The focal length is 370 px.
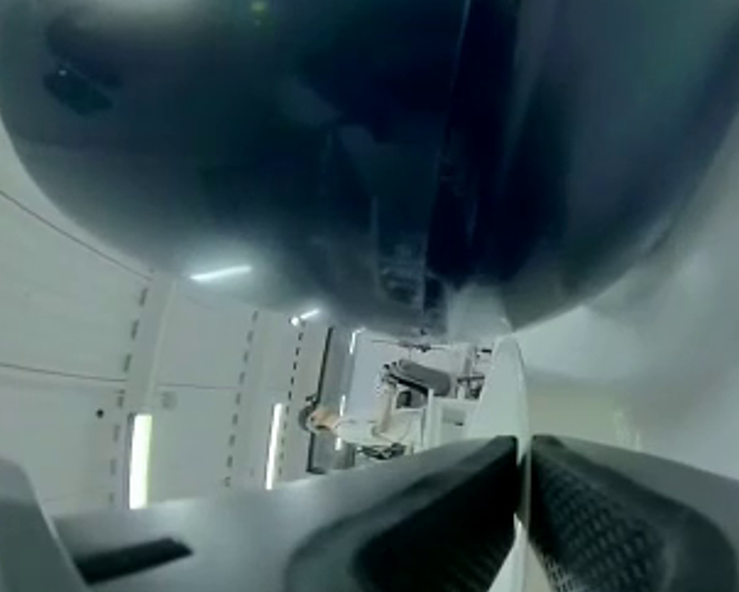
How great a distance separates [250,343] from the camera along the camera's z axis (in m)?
4.454

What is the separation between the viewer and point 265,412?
448.2 centimetres

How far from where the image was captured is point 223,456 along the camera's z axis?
4.027 meters

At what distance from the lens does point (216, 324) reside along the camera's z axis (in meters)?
3.717
